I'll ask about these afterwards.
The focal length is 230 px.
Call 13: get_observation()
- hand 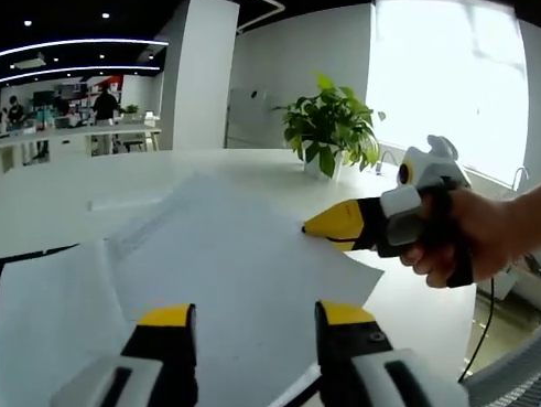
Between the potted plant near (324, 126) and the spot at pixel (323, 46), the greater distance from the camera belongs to the spot at pixel (323, 46).
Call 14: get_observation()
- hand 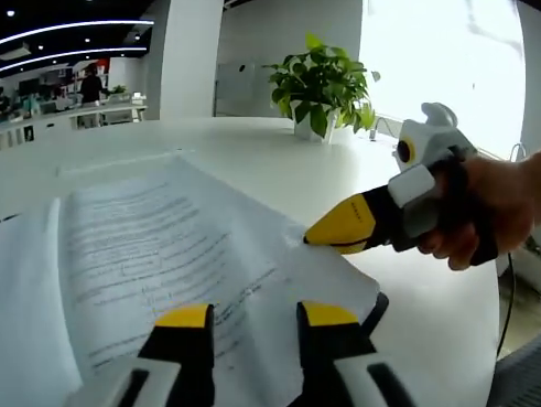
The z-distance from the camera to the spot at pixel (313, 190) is 0.34 metres.
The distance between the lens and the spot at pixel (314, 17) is 2.14 metres.
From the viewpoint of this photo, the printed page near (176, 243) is 0.17 metres away.
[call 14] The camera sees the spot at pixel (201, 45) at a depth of 2.29 metres.
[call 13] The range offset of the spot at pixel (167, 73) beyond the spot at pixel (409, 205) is 2.33 metres.
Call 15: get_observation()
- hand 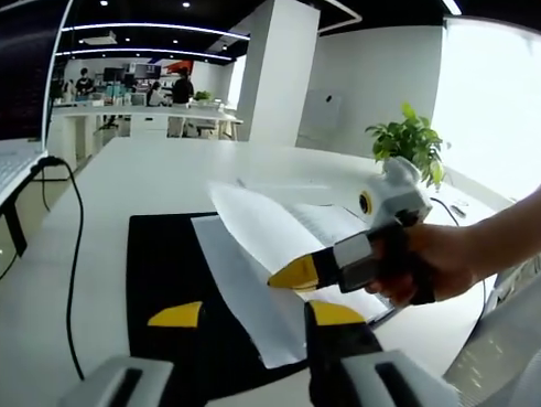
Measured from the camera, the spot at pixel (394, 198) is 0.21 metres away.
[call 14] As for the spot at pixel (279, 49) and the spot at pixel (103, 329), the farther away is the spot at pixel (279, 49).
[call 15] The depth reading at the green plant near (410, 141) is 0.82 metres.
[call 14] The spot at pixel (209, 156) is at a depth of 0.44 metres.
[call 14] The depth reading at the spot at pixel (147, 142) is 0.51 metres.
